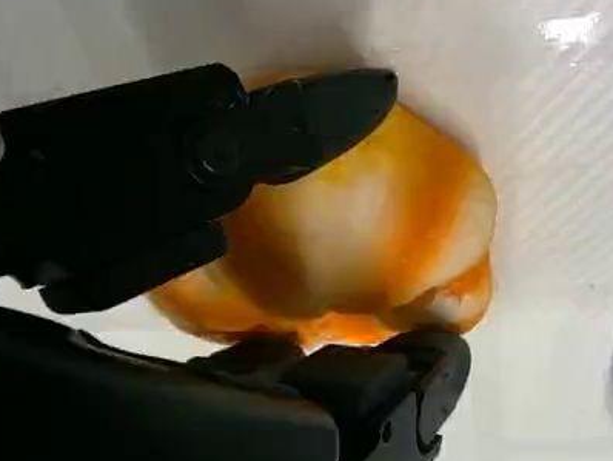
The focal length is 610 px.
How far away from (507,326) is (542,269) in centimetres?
2.8

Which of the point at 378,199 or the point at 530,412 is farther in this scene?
the point at 530,412

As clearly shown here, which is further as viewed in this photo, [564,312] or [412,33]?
[564,312]

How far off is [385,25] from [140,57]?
0.230ft

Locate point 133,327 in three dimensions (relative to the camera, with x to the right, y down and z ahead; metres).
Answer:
(-0.069, 0.039, 0.242)

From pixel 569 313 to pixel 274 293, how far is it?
11.7cm

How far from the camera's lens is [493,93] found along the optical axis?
0.17 m

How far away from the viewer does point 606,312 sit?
0.20 m

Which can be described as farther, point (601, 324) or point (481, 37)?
point (601, 324)

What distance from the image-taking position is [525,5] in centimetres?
15.5

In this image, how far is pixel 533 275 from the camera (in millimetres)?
202

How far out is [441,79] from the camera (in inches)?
6.67

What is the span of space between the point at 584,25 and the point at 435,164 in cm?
5.2

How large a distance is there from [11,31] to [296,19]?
0.273 ft

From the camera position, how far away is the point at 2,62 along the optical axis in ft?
0.62

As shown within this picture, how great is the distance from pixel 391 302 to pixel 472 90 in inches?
2.51

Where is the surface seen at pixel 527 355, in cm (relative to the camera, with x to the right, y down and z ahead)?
(8.5, 4.8, 22.3)

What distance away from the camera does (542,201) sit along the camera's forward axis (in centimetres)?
18.5

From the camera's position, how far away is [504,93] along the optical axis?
168 mm

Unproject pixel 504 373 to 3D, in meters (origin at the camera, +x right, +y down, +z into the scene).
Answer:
(0.079, 0.057, 0.232)

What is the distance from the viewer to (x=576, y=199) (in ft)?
0.60
